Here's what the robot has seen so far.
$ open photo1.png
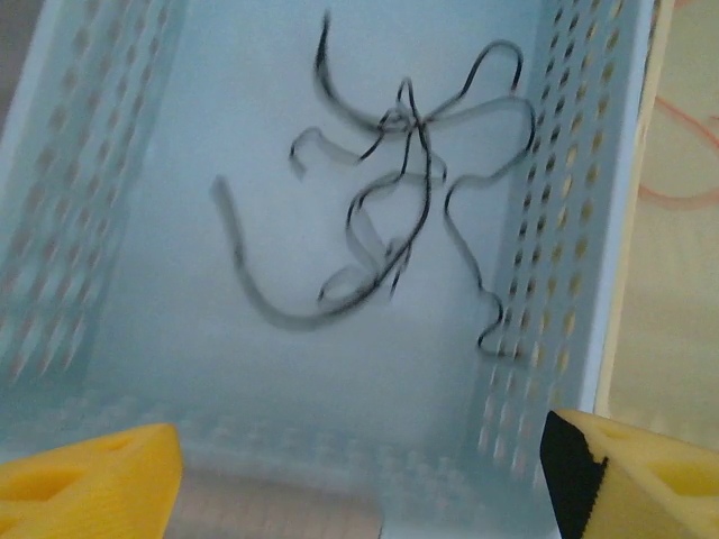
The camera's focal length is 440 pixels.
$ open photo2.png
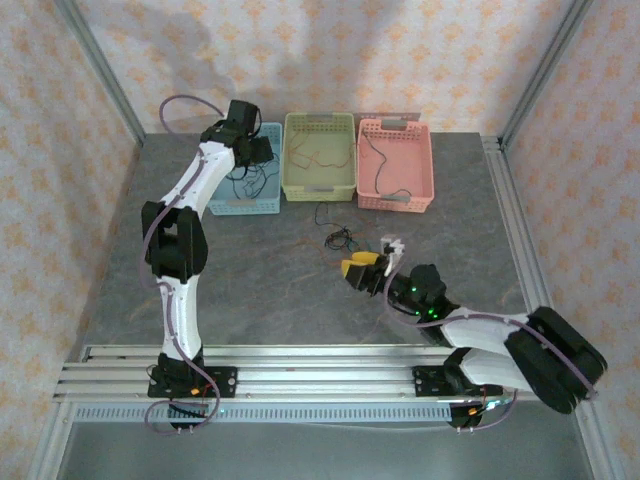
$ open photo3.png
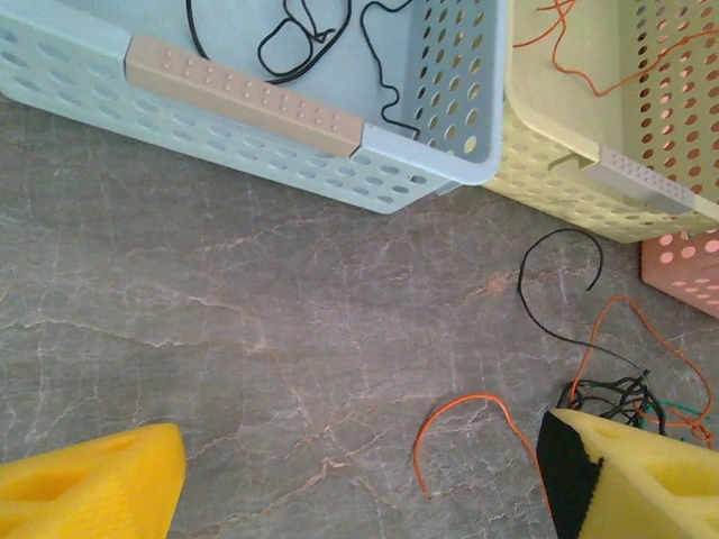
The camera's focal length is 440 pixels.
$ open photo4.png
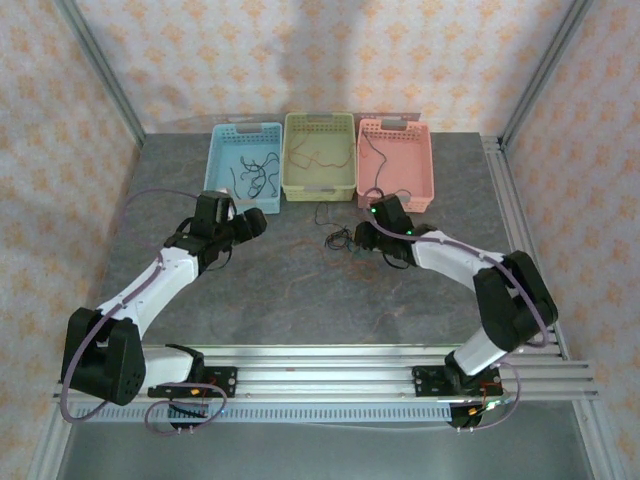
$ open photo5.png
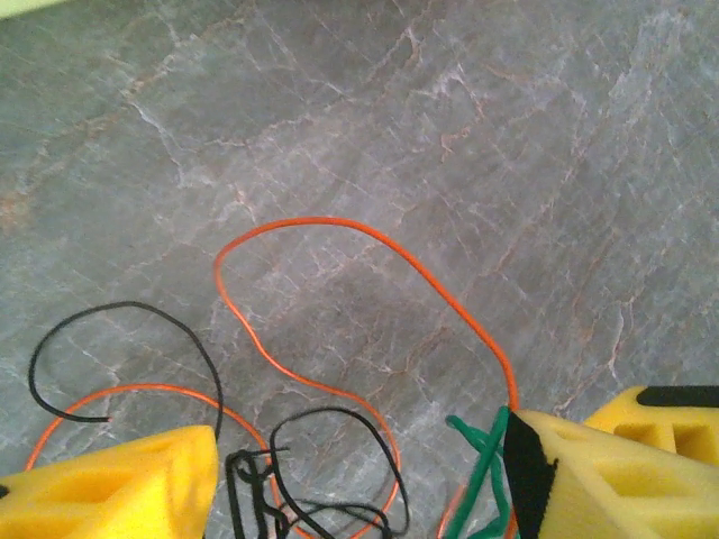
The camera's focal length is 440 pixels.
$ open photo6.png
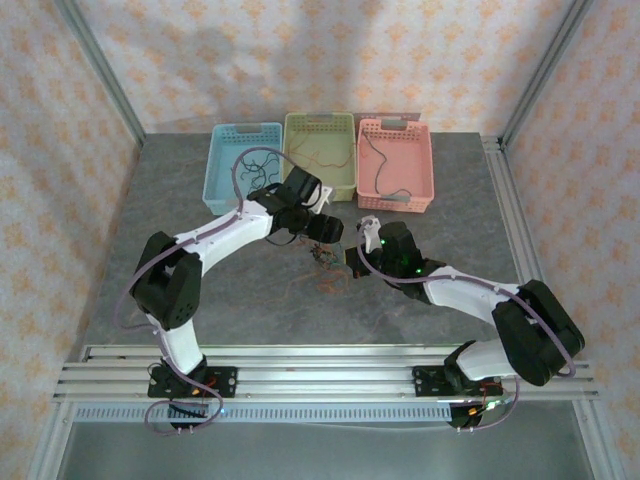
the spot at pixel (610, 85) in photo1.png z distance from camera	0.178 metres
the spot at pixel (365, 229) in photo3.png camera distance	0.252 metres
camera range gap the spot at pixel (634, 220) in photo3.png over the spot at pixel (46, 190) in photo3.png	0.110 metres
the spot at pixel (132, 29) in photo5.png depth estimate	0.182 metres
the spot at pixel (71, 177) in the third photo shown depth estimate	0.194 metres
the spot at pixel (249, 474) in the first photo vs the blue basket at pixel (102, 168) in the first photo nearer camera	the spot at pixel (249, 474) in the first photo
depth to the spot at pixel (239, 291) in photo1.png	0.221 metres
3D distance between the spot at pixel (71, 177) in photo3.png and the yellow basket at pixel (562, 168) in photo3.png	0.249 metres
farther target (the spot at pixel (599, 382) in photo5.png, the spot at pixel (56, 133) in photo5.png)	the spot at pixel (599, 382) in photo5.png
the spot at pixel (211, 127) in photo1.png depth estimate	0.226 metres
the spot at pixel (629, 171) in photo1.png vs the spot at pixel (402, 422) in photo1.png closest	the spot at pixel (629, 171) in photo1.png
